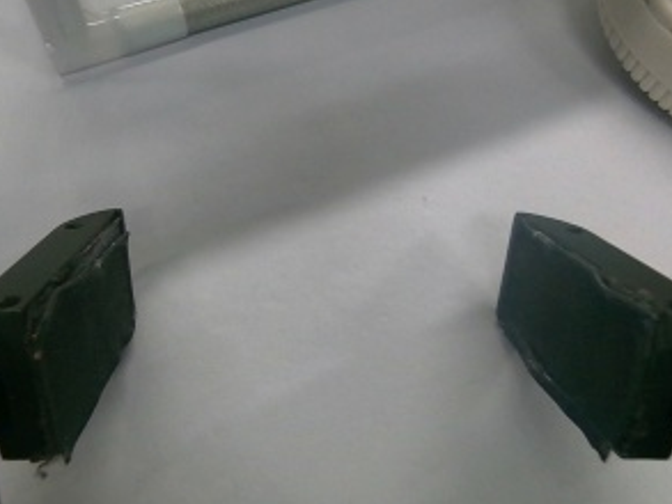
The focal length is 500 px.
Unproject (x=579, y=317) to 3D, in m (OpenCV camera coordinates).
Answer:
(0.037, 0.010, 0.081)

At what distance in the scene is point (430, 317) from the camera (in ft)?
0.37

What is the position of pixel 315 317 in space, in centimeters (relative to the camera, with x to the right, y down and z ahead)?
(-0.5, 1.4, 11.0)

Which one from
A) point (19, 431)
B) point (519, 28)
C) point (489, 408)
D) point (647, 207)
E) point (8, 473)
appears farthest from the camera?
point (519, 28)

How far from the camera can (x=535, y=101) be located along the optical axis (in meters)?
0.14

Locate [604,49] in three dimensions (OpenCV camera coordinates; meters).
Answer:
(0.076, -0.058, 0.149)

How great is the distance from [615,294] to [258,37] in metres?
0.11

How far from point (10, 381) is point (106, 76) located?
0.10m

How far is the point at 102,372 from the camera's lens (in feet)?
0.27

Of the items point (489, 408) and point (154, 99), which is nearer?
point (489, 408)

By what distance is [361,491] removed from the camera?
9.7 cm

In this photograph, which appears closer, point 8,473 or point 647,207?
point 8,473

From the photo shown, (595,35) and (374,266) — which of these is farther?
(595,35)

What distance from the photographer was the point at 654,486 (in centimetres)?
9.5

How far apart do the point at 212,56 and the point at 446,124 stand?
6.7 centimetres

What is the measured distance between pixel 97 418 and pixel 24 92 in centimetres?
9.0

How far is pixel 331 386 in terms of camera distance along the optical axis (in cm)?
10.5

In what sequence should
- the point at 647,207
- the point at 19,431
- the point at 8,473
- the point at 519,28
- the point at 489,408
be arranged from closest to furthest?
the point at 19,431 < the point at 8,473 < the point at 489,408 < the point at 647,207 < the point at 519,28

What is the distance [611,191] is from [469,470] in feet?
0.25

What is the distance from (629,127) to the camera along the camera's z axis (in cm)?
13.7

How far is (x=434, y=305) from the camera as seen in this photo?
0.11m

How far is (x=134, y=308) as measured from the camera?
103mm

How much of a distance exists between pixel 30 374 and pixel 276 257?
61mm
